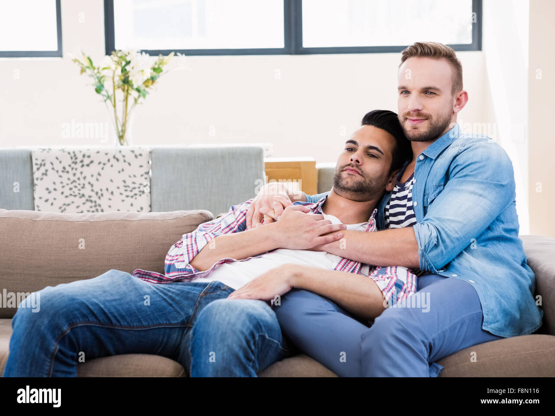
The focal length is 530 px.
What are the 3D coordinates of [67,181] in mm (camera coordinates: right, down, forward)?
(-1115, -140, 2806)

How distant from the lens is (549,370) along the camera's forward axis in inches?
49.0

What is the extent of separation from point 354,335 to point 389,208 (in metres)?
0.59

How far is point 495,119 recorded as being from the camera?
4181mm

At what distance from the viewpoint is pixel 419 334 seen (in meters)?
1.19

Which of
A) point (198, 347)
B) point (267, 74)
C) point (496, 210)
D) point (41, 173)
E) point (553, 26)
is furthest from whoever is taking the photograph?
point (267, 74)

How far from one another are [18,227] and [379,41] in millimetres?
3677

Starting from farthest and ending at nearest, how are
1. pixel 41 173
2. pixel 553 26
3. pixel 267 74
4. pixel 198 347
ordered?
pixel 267 74 > pixel 553 26 > pixel 41 173 > pixel 198 347

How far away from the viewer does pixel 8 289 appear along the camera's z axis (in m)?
1.67

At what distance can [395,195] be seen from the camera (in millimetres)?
1688

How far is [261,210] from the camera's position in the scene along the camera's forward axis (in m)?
1.64

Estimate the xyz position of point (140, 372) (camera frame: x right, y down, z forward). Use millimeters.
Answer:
(-319, 383, 1234)

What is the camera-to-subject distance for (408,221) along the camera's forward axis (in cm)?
162

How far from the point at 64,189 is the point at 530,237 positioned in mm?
2239

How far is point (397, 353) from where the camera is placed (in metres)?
1.13

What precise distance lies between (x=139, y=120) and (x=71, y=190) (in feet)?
5.97

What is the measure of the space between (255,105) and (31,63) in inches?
75.9

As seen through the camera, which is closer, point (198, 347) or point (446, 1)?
point (198, 347)

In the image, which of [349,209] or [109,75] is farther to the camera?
[109,75]

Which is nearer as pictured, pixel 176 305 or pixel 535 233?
pixel 176 305

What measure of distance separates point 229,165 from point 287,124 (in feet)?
6.12

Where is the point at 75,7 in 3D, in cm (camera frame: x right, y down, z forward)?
(-168, -167, 442)

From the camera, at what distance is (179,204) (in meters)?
2.78
